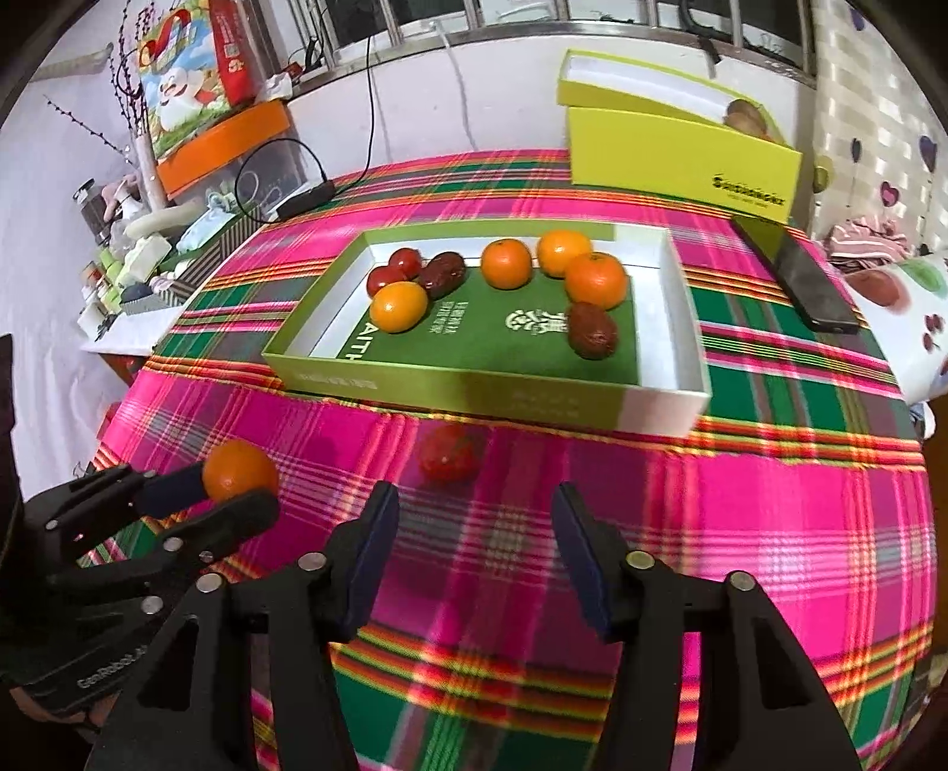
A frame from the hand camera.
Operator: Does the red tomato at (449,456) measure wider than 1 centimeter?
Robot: Yes.
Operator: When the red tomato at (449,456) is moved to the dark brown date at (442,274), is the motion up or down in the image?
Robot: Up.
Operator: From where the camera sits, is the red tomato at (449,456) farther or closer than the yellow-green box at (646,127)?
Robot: Closer.
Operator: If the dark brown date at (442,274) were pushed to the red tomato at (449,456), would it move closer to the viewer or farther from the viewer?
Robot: Closer.
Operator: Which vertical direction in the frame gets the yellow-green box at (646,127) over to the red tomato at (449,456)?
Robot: Down.
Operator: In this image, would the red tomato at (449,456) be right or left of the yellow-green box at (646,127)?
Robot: Left.
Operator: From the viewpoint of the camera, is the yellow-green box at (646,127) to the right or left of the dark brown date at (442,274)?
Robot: Right.
